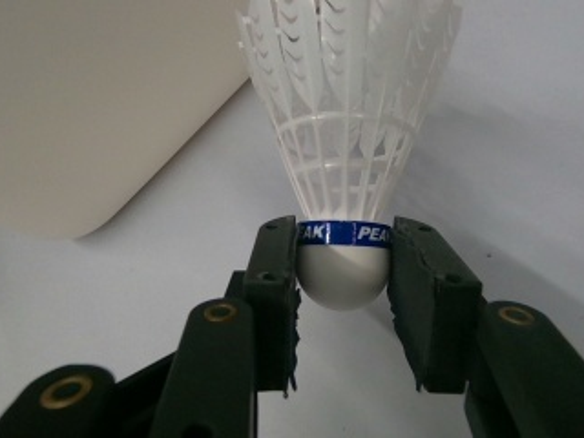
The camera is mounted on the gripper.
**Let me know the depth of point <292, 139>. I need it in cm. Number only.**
9.0

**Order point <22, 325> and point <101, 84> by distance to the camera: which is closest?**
point <101, 84>

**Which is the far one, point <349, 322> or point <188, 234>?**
point <188, 234>

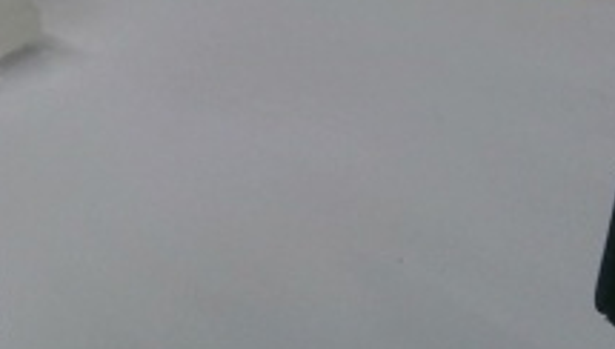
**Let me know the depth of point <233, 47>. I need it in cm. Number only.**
32.5

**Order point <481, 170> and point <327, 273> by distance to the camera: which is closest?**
point <327, 273>

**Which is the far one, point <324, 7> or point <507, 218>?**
point <324, 7>

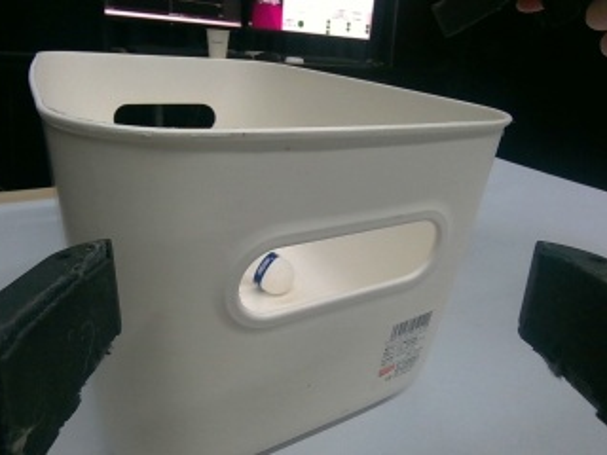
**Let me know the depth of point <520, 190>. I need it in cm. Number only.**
62.0

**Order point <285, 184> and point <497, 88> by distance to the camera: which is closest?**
point <285, 184>

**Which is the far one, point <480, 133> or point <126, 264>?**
point <480, 133>

